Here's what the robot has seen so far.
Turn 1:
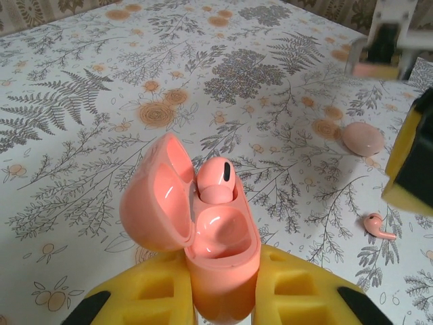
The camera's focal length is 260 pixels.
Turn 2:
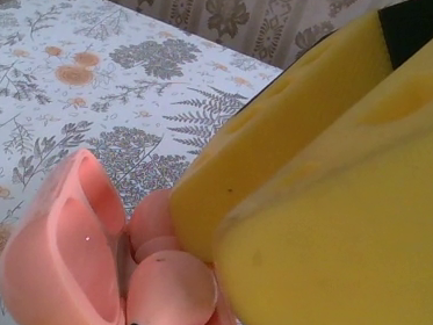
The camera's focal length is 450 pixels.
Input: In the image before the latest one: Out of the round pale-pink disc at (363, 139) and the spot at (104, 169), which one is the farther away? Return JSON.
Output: {"estimate": "round pale-pink disc at (363, 139)"}
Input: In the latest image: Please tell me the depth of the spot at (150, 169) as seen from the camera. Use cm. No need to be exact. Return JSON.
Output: {"estimate_cm": 39}
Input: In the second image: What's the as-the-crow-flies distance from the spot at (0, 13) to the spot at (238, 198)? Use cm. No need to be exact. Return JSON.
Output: {"estimate_cm": 57}
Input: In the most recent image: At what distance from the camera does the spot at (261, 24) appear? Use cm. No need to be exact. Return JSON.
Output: {"estimate_cm": 67}
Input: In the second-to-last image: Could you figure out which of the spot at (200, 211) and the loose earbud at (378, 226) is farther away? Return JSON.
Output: {"estimate": "loose earbud at (378, 226)"}
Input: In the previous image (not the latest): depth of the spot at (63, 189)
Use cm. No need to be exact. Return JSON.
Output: {"estimate_cm": 24}
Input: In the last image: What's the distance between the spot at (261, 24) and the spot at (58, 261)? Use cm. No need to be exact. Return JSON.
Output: {"estimate_cm": 65}
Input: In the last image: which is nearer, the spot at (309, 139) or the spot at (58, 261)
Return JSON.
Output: {"estimate": "spot at (58, 261)"}
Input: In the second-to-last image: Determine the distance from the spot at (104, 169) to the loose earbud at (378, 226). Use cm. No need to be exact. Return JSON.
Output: {"estimate_cm": 28}
